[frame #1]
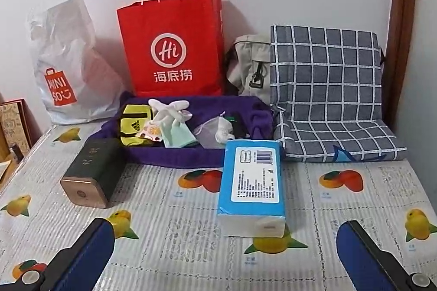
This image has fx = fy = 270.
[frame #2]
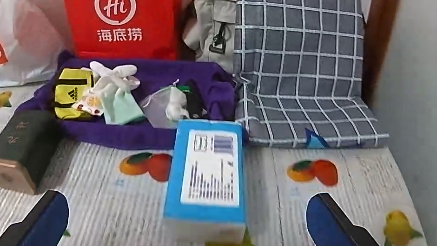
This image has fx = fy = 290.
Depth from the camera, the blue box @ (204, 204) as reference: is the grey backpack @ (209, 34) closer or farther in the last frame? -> farther
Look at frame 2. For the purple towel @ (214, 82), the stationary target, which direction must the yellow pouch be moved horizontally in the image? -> right
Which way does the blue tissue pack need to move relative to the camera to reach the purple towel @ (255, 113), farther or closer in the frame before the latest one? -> farther
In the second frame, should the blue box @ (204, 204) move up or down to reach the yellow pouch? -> up
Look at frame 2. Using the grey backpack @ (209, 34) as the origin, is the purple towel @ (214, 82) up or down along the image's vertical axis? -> down
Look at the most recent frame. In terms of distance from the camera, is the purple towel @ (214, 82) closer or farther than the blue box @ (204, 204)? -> farther
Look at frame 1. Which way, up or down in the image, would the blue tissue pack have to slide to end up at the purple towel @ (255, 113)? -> up
